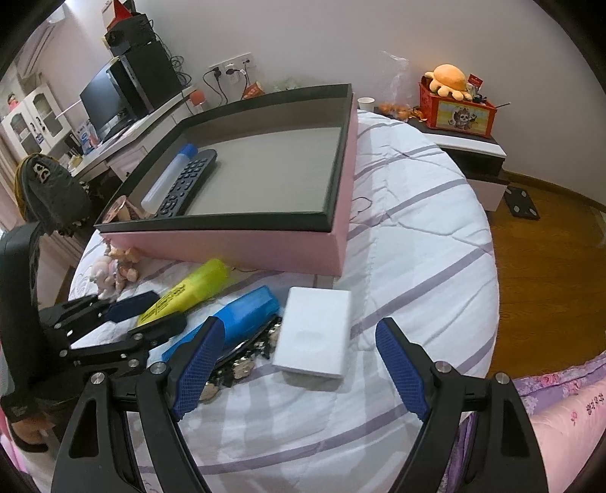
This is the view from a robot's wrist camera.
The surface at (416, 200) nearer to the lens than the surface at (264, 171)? yes
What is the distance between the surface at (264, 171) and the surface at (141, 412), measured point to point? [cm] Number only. 24.0
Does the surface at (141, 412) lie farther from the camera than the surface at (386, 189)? no
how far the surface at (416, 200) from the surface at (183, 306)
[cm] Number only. 20.7
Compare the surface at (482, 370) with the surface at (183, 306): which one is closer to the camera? surface at (482, 370)
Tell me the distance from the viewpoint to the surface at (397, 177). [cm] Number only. 19.4
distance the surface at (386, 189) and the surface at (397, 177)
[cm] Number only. 2.2
